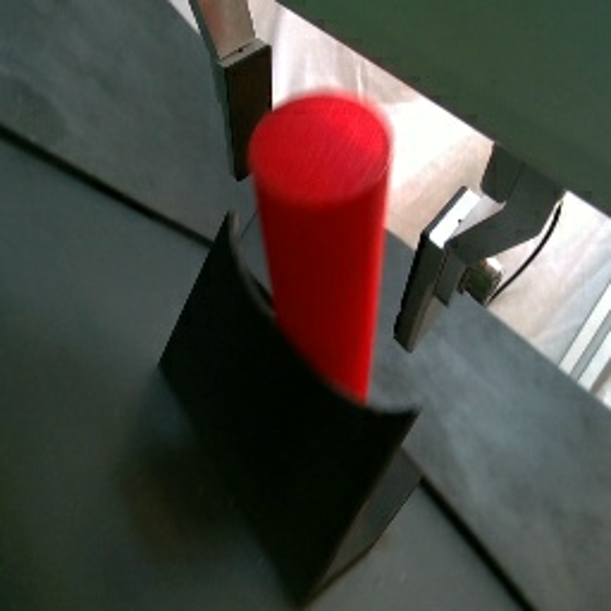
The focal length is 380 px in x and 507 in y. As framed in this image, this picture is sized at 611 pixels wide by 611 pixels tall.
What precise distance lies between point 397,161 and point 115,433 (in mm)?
611

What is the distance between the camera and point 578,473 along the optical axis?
343mm

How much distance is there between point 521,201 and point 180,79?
0.448m

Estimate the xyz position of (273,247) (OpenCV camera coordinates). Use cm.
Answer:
(-0.9, -1.7, 13.5)

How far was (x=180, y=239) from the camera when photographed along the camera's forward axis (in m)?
0.416

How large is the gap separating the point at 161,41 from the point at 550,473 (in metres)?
0.526

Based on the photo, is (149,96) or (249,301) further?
(149,96)

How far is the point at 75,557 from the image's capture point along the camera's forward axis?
0.104 meters

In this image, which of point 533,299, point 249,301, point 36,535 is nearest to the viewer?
point 36,535

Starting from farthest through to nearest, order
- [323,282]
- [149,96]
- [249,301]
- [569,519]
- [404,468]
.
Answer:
1. [149,96]
2. [569,519]
3. [404,468]
4. [249,301]
5. [323,282]

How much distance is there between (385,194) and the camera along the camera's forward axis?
127 millimetres

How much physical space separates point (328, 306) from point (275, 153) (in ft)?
0.149

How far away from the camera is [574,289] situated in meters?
0.494

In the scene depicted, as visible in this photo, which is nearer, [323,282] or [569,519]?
[323,282]

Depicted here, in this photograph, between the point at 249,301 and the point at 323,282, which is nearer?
the point at 323,282

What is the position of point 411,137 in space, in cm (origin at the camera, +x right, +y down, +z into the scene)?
(20.0, -22.6, 65.5)

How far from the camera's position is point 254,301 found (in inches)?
6.92

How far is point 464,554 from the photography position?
290 millimetres

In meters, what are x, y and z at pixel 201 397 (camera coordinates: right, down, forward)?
(-0.048, 0.033, 0.186)

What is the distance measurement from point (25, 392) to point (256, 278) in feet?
1.157

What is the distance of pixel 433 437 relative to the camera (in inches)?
14.13

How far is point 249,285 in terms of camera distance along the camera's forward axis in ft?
0.589

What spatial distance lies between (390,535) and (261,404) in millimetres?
126
